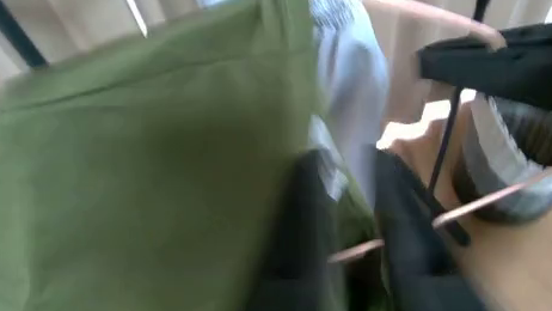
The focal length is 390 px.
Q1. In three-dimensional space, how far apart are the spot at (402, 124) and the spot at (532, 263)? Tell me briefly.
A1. Somewhere around 0.588 m.

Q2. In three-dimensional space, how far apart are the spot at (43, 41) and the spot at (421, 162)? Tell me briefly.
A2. Somewhere around 1.080 m.

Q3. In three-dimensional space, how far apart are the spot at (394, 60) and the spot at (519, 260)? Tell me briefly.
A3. Somewhere around 0.719 m.

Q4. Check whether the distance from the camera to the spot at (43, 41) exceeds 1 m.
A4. No

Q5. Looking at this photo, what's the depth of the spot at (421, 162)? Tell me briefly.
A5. Looks like 1.275 m.

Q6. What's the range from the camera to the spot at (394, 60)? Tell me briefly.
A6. About 1.020 m from the camera.

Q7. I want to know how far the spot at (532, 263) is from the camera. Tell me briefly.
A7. Around 1.085 m.

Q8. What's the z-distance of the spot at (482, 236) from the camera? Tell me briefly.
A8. 1.154 m from the camera.

